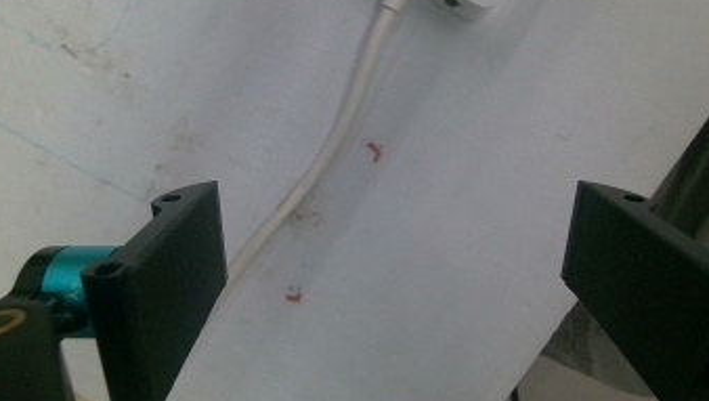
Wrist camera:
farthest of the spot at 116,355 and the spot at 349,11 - the spot at 349,11
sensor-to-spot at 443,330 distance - 26.5 cm
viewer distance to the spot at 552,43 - 23.5 cm
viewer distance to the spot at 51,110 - 24.7 cm
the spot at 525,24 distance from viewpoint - 23.3 cm
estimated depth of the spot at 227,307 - 26.5 cm
